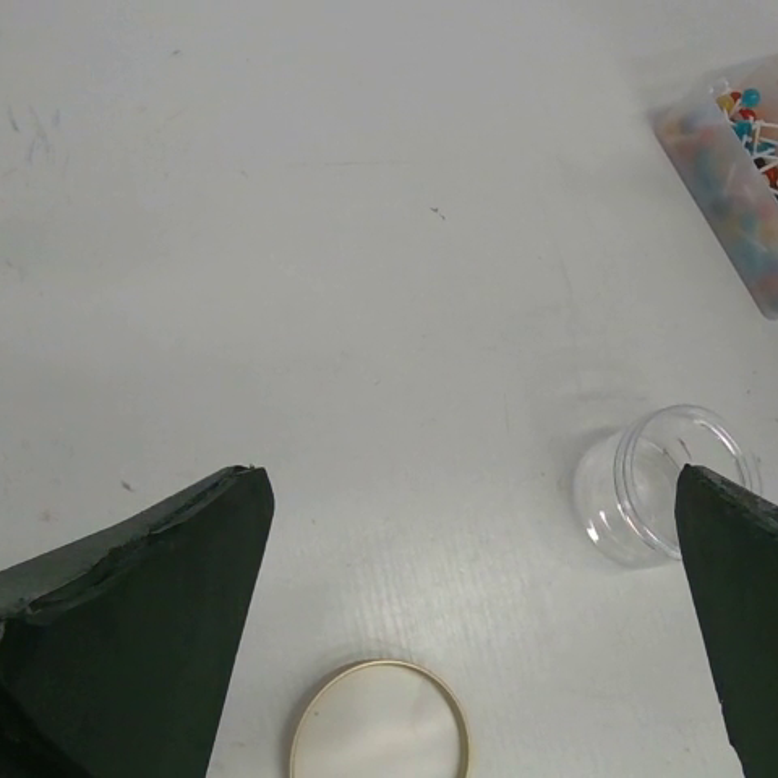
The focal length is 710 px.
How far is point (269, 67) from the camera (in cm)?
43.5
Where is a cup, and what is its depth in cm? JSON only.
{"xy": [631, 465], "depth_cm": 38.7}
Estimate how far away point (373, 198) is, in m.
0.429
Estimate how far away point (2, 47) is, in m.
0.383
